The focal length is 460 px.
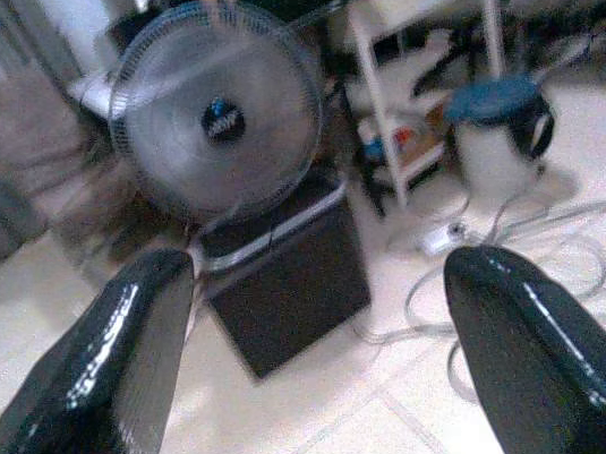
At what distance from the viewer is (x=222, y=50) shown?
920 millimetres

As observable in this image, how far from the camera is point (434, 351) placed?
1016 mm

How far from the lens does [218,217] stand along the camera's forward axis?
1.042 metres

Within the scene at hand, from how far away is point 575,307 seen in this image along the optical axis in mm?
75

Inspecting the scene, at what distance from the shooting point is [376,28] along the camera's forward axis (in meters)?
1.205

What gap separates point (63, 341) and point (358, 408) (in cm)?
98.2

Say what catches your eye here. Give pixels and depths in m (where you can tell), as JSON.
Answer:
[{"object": "fan", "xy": [214, 125], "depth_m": 0.911}, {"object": "black box", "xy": [287, 283]}]

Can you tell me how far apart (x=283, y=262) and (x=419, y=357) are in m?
0.360

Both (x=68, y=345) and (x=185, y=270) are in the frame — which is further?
(x=185, y=270)

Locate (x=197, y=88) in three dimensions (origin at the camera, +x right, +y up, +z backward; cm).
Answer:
(-21.1, 27.6, -91.4)

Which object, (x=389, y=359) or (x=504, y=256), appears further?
(x=389, y=359)

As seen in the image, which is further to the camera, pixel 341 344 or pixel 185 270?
pixel 341 344

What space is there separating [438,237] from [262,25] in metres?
0.699

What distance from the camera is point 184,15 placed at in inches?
35.36

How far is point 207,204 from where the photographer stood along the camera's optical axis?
100.1 cm

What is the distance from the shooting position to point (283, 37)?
0.936m

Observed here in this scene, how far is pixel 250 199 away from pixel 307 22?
0.458 metres

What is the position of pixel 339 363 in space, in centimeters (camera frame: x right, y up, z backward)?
(8.2, -31.5, -106.5)
